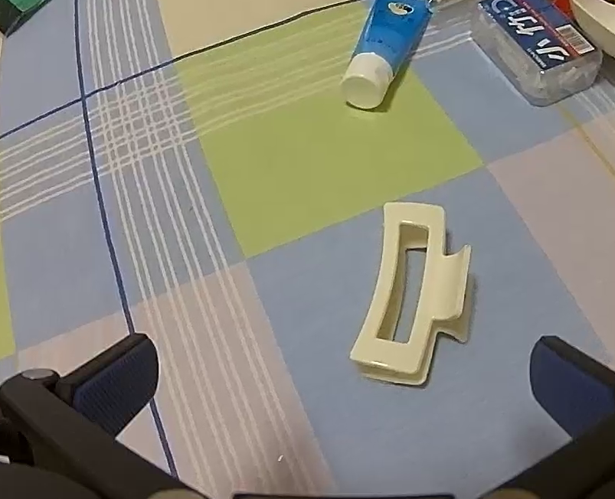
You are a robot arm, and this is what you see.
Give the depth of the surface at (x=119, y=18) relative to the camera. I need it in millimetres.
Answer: 415 millimetres.
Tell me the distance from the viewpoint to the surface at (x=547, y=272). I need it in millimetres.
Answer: Around 281 millimetres.
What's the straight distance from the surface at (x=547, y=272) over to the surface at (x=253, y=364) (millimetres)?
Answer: Best guess: 159 millimetres.
